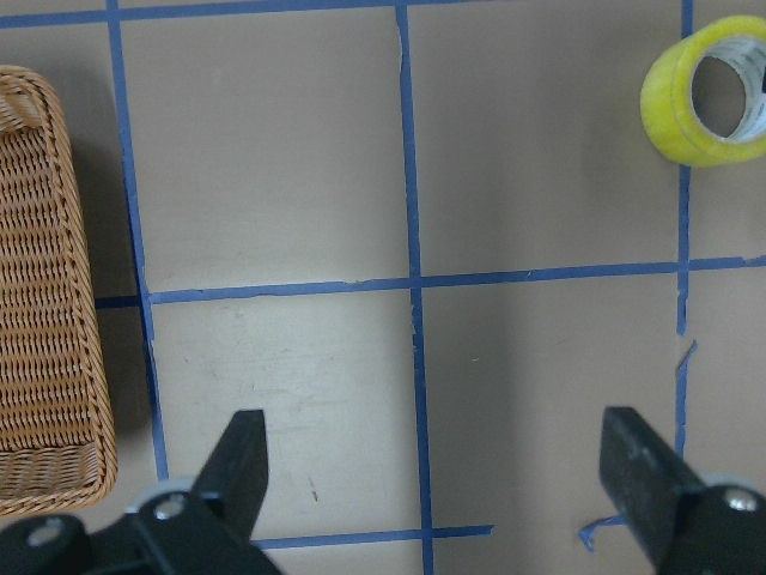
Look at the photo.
- wrist-cam gripper alignment to the translucent yellow-green tape roll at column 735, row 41: 25.2 centimetres to the right and 16.9 centimetres up
- the translucent yellow-green tape roll axial distance ahead of gripper: 32.8 centimetres
